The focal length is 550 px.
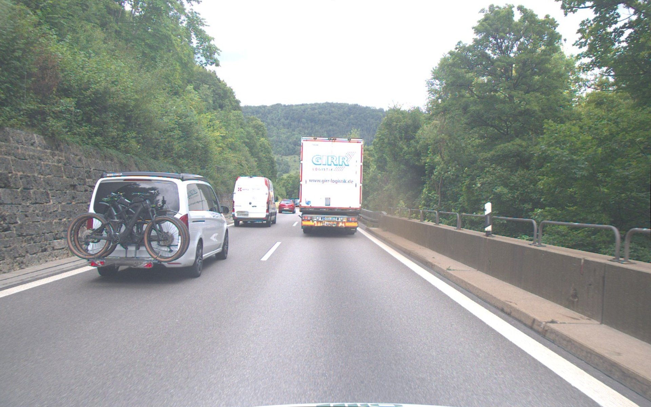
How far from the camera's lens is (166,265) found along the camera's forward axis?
866 cm

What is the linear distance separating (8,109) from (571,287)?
1149 cm

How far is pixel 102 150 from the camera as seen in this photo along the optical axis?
658 inches

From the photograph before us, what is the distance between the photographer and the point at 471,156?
36265 mm

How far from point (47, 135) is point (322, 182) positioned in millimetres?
10608

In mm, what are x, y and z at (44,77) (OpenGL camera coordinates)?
(-6979, 2848, -13324)

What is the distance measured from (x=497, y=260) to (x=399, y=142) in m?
39.6

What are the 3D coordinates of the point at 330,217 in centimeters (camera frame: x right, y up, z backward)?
(0, -69, -2205)

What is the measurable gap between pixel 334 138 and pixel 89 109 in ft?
30.5

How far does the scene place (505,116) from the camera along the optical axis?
28729 millimetres

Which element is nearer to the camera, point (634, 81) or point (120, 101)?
point (634, 81)

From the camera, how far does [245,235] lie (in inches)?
885

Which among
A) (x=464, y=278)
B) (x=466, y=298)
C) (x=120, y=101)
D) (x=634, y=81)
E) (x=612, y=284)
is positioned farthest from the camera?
(x=120, y=101)

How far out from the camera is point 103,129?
17.1 meters

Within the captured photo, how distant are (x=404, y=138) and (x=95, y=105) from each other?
120ft

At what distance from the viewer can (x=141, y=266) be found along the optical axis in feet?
26.7

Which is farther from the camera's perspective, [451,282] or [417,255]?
[417,255]

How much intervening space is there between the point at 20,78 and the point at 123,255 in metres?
5.97

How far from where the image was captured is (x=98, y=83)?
16.3 metres

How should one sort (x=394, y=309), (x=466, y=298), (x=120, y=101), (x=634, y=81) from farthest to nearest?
(x=120, y=101) > (x=634, y=81) > (x=466, y=298) > (x=394, y=309)

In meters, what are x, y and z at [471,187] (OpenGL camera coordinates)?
(7.68, 0.65, -29.98)

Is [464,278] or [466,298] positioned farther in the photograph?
[464,278]

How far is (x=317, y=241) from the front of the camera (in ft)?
64.9
